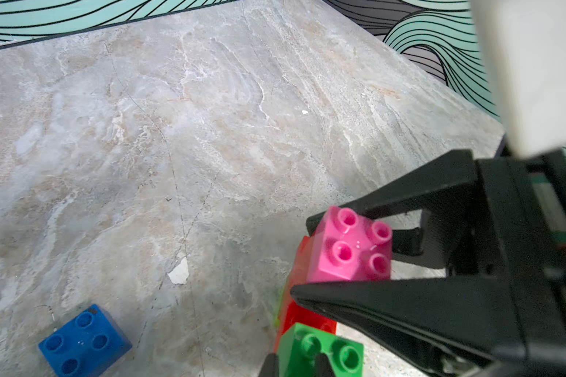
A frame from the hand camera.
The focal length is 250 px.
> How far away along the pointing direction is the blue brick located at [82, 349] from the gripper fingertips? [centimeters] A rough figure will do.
3 centimeters.
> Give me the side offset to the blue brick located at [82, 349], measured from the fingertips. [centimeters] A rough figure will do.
Left 12 centimeters.
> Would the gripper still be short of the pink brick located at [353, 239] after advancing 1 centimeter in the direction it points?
Yes.
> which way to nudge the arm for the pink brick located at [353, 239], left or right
Right.
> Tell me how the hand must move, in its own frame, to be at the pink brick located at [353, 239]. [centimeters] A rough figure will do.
Right 2 centimeters; up 4 centimeters; forward 3 centimeters.
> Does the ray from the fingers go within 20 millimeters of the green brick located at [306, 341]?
Yes.
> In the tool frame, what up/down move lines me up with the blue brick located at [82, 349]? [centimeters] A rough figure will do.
Down 4 centimeters.
